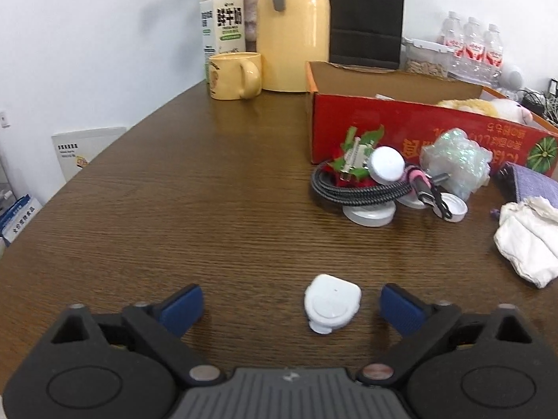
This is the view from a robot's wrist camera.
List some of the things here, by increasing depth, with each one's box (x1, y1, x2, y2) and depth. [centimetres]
1. small white plastic object: [304, 274, 361, 335]; 14.5 cm
2. small white plastic object: [343, 201, 396, 227]; 20.9 cm
3. crumpled clear plastic bag: [420, 128, 493, 201]; 21.1 cm
4. small white plastic object: [432, 192, 468, 223]; 21.6 cm
5. small white plastic object: [368, 146, 405, 185]; 21.7 cm
6. black braided cable: [310, 161, 412, 207]; 23.4 cm
7. plush toy: [437, 99, 533, 125]; 27.6 cm
8. yellow mug: [209, 52, 262, 100]; 45.6 cm
9. clear plastic bottle: [482, 24, 504, 84]; 56.8 cm
10. clear plastic bottle: [438, 11, 464, 70]; 57.8 cm
11. clear plastic bottle: [460, 17, 485, 80]; 59.6 cm

